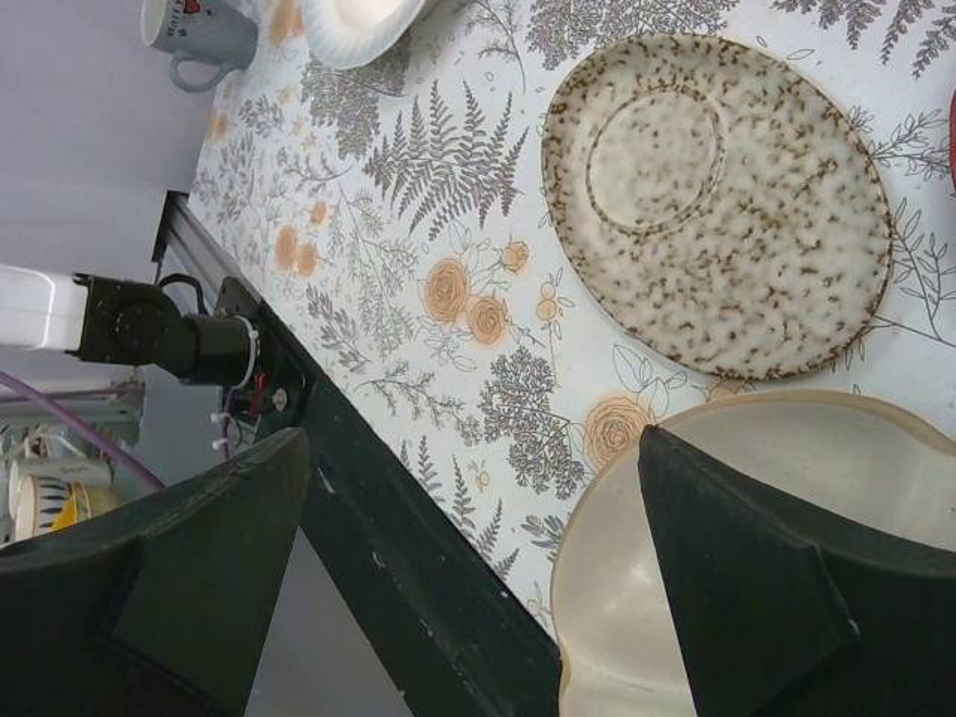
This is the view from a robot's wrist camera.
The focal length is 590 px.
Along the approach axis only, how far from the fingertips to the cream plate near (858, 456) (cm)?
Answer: 1.6 centimetres
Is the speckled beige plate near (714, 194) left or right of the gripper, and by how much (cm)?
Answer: 9.9 centimetres right
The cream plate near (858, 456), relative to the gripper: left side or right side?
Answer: right
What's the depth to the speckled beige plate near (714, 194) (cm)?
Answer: 24.2 centimetres
